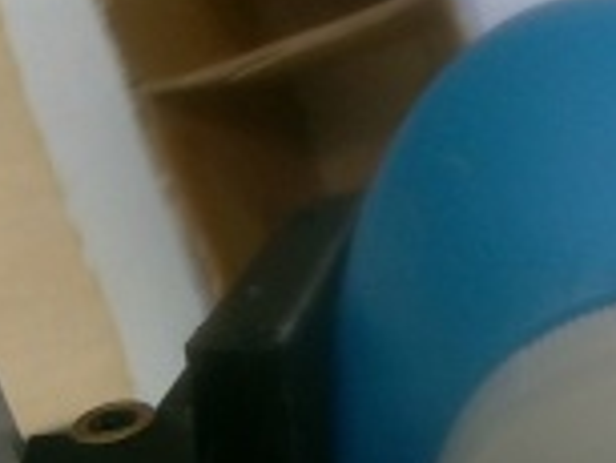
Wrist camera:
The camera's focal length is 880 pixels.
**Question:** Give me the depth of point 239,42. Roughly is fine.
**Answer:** 38 cm

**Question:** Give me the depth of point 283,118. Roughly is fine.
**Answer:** 40 cm

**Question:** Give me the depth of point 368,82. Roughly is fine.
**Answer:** 42 cm

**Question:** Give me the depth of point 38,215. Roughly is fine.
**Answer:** 50 cm

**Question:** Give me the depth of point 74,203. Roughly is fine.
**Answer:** 48 cm

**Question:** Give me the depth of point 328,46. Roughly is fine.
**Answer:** 29 cm

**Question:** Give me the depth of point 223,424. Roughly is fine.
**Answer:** 8 cm

